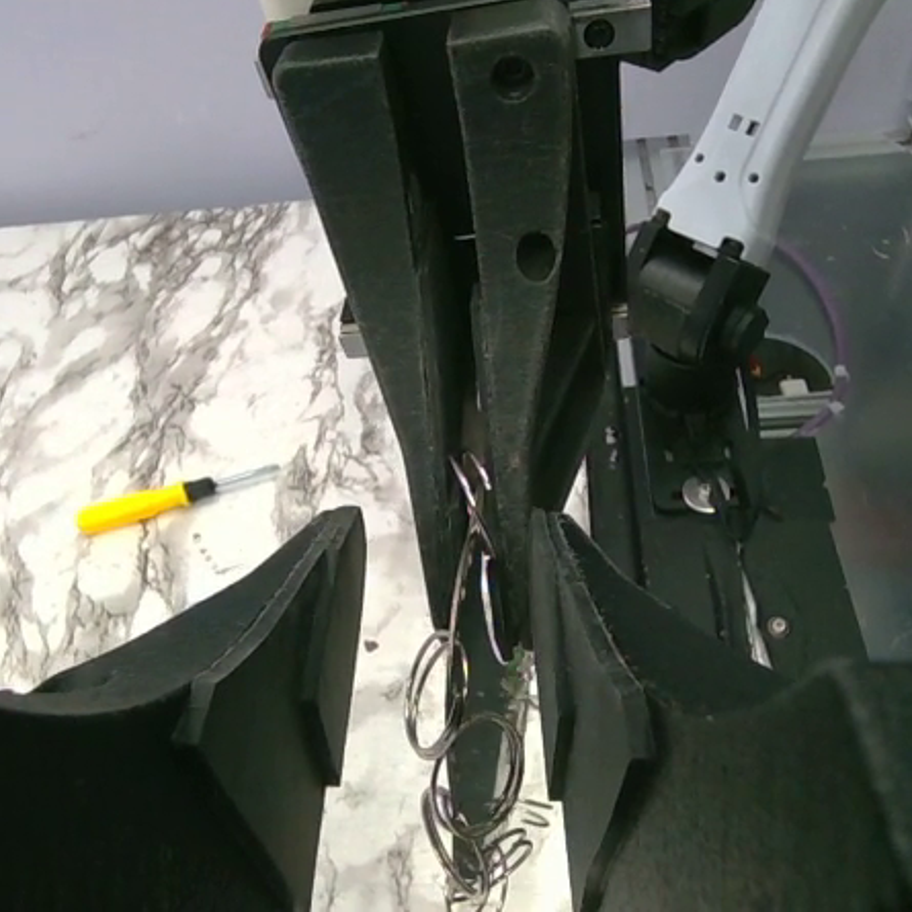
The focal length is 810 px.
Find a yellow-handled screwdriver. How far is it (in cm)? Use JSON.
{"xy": [148, 509], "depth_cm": 56.7}
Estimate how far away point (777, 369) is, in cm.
59.1
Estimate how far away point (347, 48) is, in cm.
14.8
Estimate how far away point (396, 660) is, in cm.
49.2
